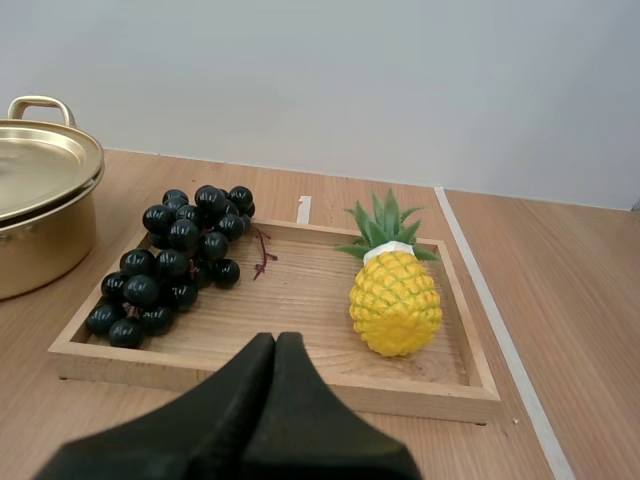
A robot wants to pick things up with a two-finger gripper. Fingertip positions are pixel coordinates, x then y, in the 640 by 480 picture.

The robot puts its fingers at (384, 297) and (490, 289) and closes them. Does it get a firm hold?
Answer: No

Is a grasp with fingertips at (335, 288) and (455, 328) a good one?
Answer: Yes

